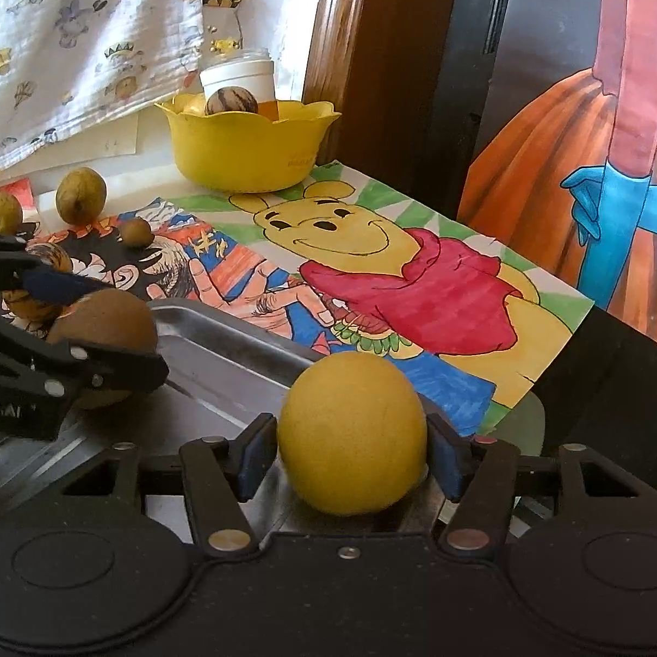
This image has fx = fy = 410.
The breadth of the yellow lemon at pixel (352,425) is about 4.4 cm.
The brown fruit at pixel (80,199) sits 29.4 cm from the camera.
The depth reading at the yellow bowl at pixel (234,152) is 36.3 cm.
